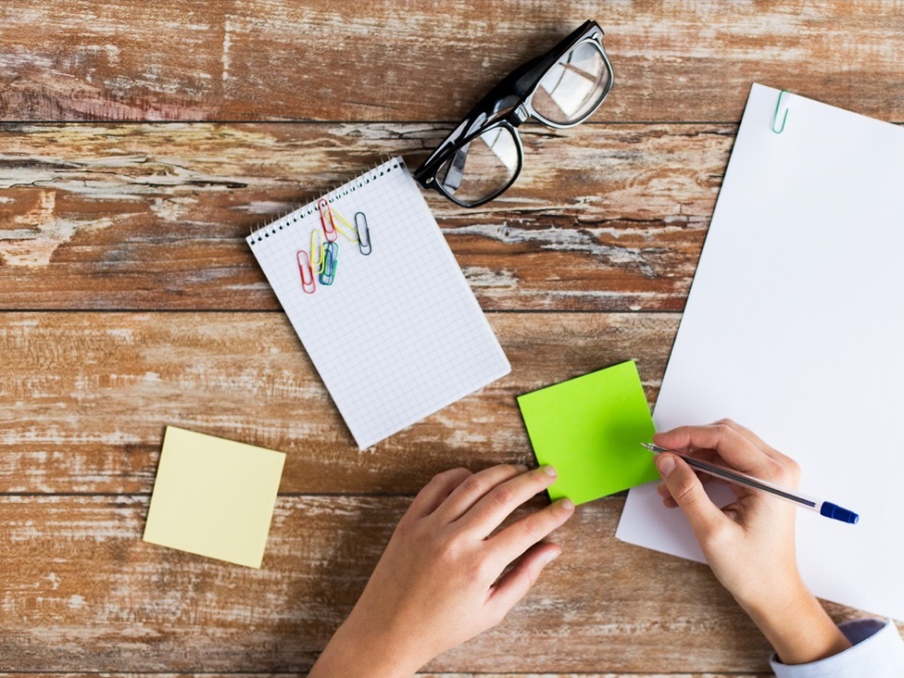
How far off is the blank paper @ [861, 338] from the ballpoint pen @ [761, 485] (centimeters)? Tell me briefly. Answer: Roughly 12.2 cm.
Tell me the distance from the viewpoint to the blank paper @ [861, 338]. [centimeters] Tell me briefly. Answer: Around 59.9 cm.
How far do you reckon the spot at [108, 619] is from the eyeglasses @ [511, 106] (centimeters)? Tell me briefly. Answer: Looks like 40.8 cm.
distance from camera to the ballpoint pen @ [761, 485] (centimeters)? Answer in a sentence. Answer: The camera is 55.3 cm from the ballpoint pen @ [761, 485].
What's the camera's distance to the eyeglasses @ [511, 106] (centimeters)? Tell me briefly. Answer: Depth: 56.9 cm.
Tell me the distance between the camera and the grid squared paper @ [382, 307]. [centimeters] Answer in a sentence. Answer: It's about 59.5 cm away.
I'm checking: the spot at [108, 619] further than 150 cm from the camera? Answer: No.
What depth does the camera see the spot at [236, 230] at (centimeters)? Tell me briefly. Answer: Approximately 59.7 cm.
